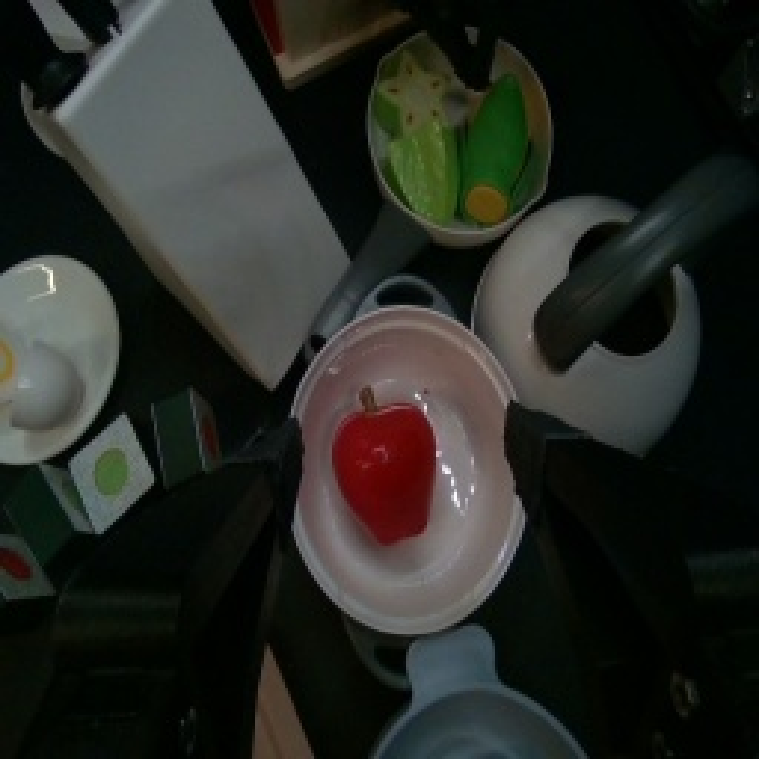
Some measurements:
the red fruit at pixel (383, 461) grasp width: 50 millimeters.
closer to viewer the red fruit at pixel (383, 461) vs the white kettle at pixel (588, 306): The white kettle.
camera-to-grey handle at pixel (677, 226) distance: 180 millimeters.
